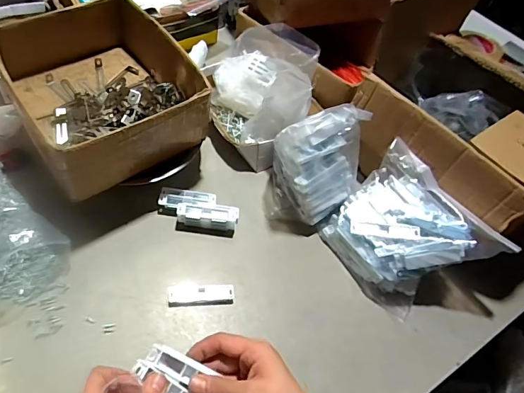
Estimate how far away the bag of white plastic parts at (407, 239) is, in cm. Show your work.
Opposite edges: (395, 138), (519, 251)
True size ≈ 25.7 cm
Size in the image = √((519 - 395)² + (251 - 138)²) = 168 px
Focal length ≈ 400 px
Distance from the camera = focal length · true size / size in the image = 400 · 25.7 / 168 = 61.2 cm
